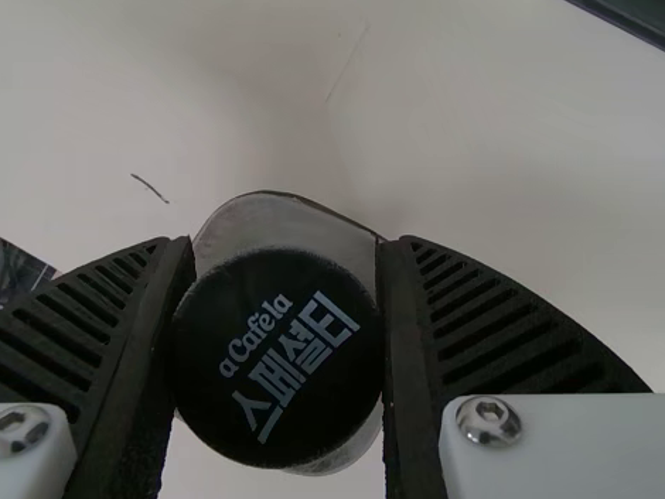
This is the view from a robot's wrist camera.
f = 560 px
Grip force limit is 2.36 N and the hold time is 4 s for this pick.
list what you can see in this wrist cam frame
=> Two ribbed black gripper fingers on white mounts with hex screws, a container with a printed round black top, a pale surface with a few marks, and dark objects at the left and top-right edges.
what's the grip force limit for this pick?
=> The grip force limit is 2.36 N.
Is pixel column 371, row 112 more in the foreground than the coffee bottle near column 279, row 348?
=> no
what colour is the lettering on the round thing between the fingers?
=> The lettering is white.
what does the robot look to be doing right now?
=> It looks to be gripping, or about to grip or release, a round-topped container between its two fingers.
Estimate the camera's range to pixel column 529, row 382. Measure in cm.
=> Roughly 7.7 cm from the viewpoint.
pixel column 658, row 444 further than 4 cm from cam
=> yes
